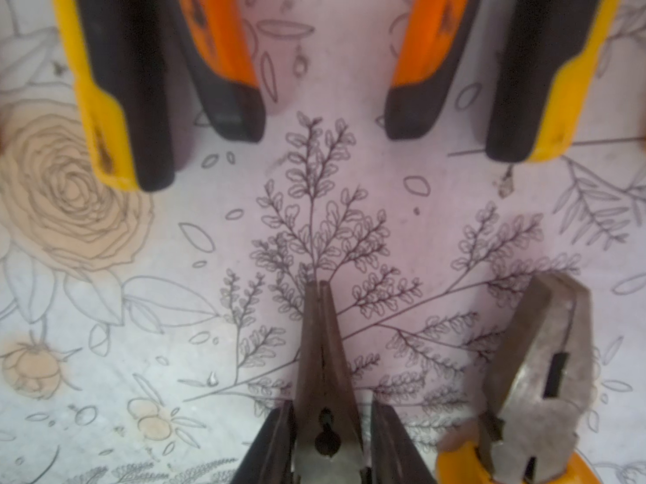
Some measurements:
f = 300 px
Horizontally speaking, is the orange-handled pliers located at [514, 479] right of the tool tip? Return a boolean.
true

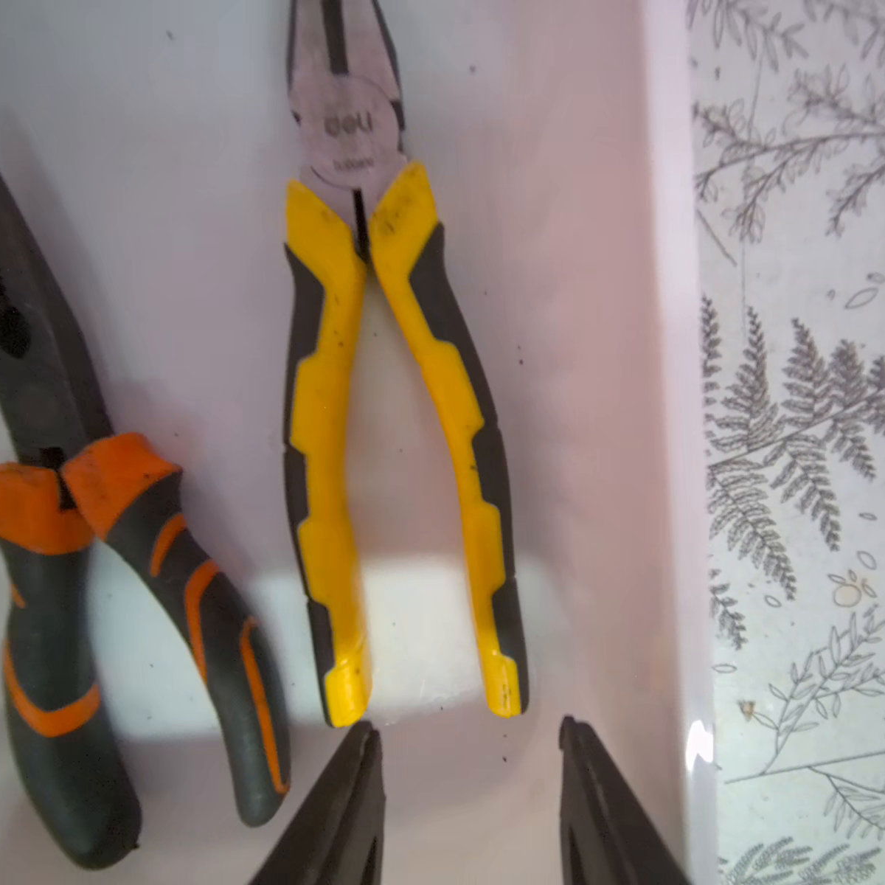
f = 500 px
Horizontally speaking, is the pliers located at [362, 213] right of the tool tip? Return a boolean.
false

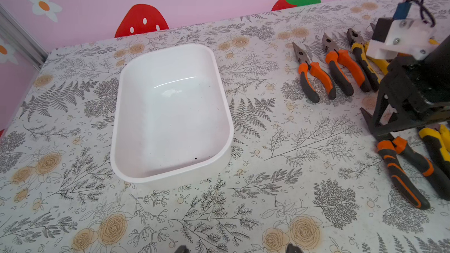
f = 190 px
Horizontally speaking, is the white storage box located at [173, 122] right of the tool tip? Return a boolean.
false

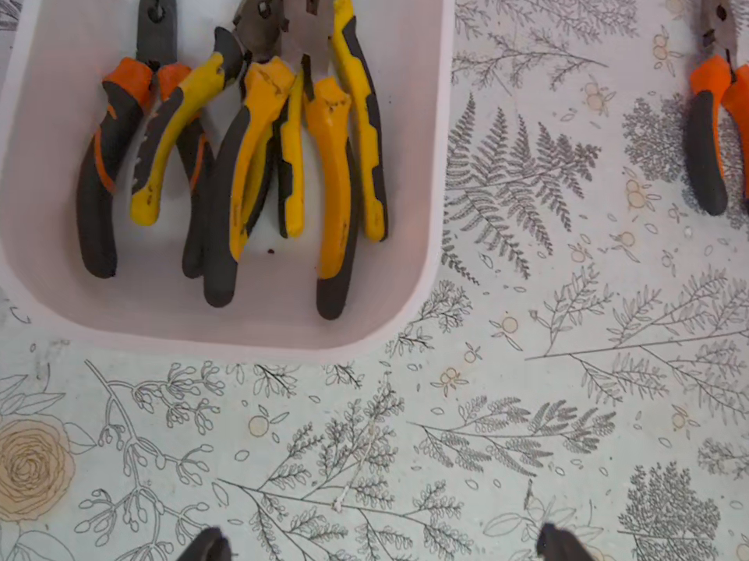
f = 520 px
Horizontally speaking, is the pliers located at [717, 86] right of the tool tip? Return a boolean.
true

